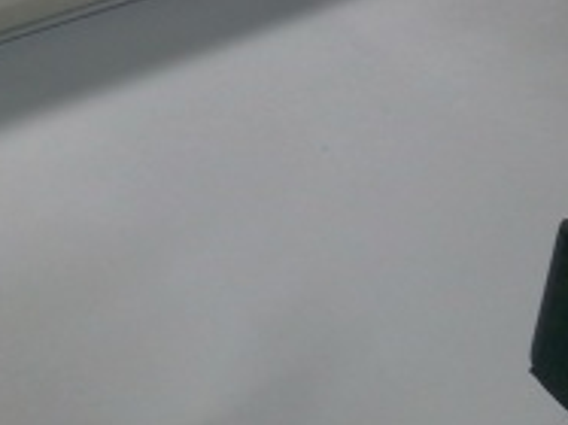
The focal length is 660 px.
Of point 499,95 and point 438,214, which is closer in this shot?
point 438,214

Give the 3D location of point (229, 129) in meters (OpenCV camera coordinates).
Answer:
(-0.020, -0.030, 0.238)

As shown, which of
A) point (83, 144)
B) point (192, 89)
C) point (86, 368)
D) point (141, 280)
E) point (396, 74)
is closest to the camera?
point (86, 368)

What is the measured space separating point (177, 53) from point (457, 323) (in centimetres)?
14.9

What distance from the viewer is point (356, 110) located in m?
0.260

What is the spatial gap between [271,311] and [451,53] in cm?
16.9

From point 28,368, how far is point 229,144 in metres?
0.108

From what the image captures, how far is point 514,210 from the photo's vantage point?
0.780ft

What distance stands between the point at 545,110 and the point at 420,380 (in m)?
0.152

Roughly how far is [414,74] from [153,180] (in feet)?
0.423

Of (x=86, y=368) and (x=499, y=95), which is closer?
(x=86, y=368)

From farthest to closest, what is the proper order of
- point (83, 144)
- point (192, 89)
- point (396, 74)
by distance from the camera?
1. point (396, 74)
2. point (192, 89)
3. point (83, 144)

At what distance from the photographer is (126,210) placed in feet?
0.656

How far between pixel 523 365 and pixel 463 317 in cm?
2.1

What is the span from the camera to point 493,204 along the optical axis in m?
0.237

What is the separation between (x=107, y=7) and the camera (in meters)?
0.273

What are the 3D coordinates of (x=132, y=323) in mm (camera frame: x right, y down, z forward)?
(-41, 30, 172)

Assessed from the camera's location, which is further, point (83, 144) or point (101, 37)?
point (101, 37)

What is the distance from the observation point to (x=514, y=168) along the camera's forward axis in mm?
254

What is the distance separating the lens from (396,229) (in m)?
0.219

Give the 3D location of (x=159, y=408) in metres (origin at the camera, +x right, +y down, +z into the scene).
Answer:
(-0.031, 0.048, 0.157)

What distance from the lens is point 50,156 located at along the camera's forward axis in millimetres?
210

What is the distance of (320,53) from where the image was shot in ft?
0.932
